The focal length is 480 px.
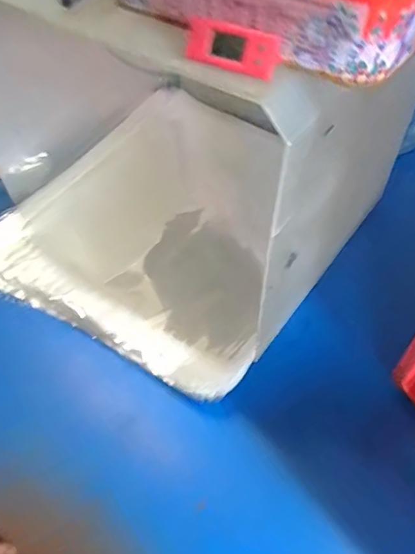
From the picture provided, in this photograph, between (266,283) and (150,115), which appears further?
(150,115)

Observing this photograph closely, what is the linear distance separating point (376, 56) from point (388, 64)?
0.013m

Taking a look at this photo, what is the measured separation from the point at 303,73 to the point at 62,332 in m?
0.385

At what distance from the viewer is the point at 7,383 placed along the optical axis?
595 millimetres

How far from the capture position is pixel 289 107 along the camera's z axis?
0.266 metres

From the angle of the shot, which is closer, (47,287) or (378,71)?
(378,71)

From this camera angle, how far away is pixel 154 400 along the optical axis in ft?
1.552

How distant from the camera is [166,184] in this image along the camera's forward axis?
682 mm

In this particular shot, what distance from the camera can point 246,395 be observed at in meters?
0.446

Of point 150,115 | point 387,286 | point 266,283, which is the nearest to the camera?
point 266,283

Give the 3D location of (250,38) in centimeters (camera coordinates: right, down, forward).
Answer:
(2.3, -12.6, 25.9)

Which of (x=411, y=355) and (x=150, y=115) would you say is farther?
(x=150, y=115)

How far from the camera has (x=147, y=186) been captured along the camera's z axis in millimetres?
661

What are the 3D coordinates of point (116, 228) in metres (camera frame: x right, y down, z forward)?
(-0.121, -0.064, 0.644)

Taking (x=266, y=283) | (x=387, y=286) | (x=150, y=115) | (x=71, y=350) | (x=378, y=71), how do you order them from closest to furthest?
(x=378, y=71) < (x=266, y=283) < (x=387, y=286) < (x=71, y=350) < (x=150, y=115)

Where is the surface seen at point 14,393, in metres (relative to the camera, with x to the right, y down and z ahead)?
(-0.241, 0.146, 0.596)

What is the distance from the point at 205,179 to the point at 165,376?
1.194 feet

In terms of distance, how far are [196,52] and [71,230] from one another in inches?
14.39

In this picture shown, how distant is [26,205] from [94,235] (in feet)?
0.292

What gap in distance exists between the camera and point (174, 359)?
17.74 inches

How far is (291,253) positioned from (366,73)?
0.156 metres

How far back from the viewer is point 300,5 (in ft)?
0.815

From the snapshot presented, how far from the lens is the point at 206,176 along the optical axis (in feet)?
2.362
